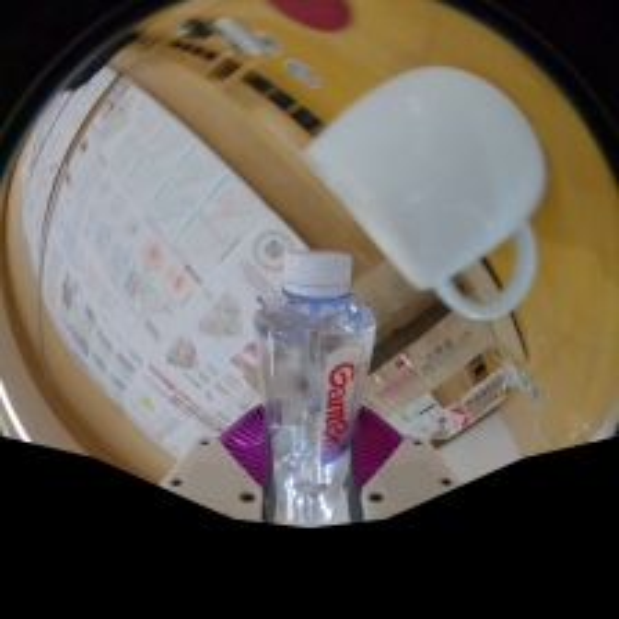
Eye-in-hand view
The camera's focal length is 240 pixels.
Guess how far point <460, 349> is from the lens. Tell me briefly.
Somewhere near 31.9 cm.
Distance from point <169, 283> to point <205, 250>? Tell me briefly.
14.4 cm
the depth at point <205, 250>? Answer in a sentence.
I'd estimate 49.2 cm.
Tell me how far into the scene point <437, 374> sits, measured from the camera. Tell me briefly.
Around 34.0 cm.
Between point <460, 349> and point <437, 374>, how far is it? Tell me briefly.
roughly 5.5 cm
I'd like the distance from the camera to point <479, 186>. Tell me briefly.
Maybe 6.1 cm.
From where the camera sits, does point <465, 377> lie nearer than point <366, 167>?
No.
